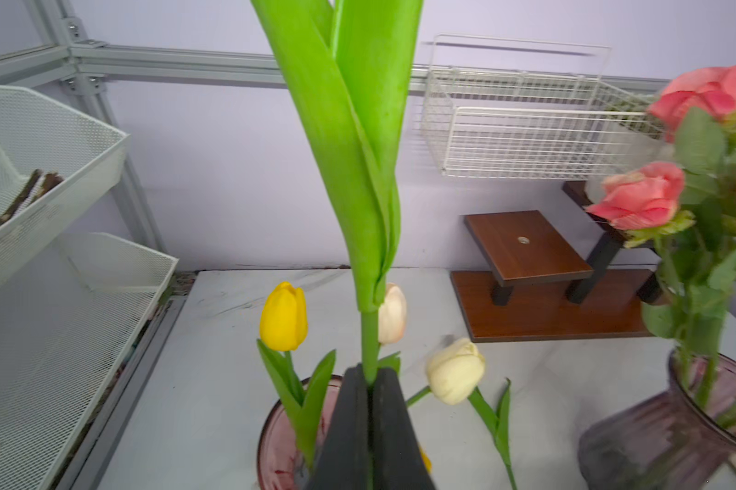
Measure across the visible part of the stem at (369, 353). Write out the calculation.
Real size ≈ 2.0 cm
Opposite edges: (369, 312), (370, 386)
Size in the image = sqrt((370 - 369)^2 + (386 - 312)^2) = 74 px
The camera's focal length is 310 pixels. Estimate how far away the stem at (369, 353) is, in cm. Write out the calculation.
Depth = focal length * real size / size in the image = 310 * 2.0 / 74 = 8.4 cm
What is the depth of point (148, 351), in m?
0.52
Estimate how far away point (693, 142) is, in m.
0.29
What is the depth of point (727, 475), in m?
0.42
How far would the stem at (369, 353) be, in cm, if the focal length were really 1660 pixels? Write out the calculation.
Depth = focal length * real size / size in the image = 1660 * 2.0 / 74 = 44.9 cm
